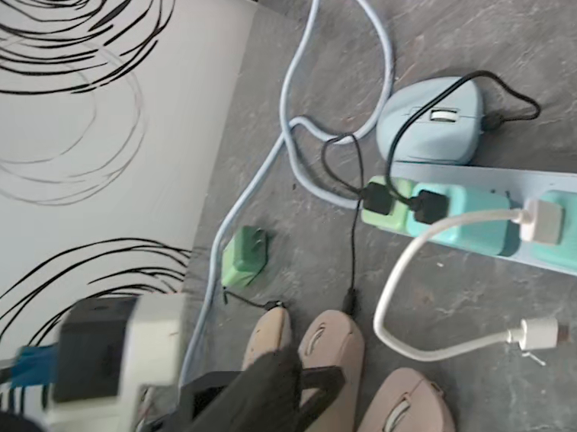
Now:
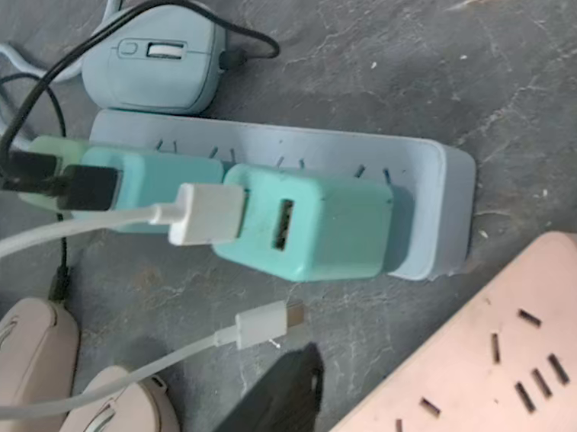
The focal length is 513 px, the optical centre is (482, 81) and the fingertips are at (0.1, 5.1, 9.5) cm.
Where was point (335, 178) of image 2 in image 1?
out of view
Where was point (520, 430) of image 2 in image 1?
out of view
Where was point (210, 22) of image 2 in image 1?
[482, 91]
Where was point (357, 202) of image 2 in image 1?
out of view
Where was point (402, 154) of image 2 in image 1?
out of view
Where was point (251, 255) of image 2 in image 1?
[570, 258]
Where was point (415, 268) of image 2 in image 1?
out of view
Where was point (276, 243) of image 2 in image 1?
out of view
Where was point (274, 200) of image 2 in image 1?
out of view
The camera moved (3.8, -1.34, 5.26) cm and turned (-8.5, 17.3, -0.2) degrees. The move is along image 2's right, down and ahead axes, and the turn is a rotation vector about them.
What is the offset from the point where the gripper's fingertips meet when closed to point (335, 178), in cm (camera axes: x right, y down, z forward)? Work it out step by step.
In image 1: out of view, so can't triangulate
Depth by eye: about 14.7 cm
Right of the camera: about -4.2 cm
Down from the camera: about 2.6 cm
From the fingertips = (right, down, depth) - fingertips = (-4.2, 2.6, 14.7) - (0.1, 5.1, 9.5) = (-4.3, -2.5, 5.2) cm
Would the fingertips close on that exact spot? no
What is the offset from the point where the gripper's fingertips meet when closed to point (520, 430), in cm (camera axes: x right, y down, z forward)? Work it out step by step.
In image 1: out of view, so can't triangulate
Depth by eye: about 14.3 cm
Right of the camera: about 1.1 cm
Down from the camera: about 9.1 cm
From the fingertips = (right, down, depth) - fingertips = (1.1, 9.1, 14.3) - (0.1, 5.1, 9.5) = (1.0, 4.0, 4.8) cm
Would the fingertips close on that exact spot? no
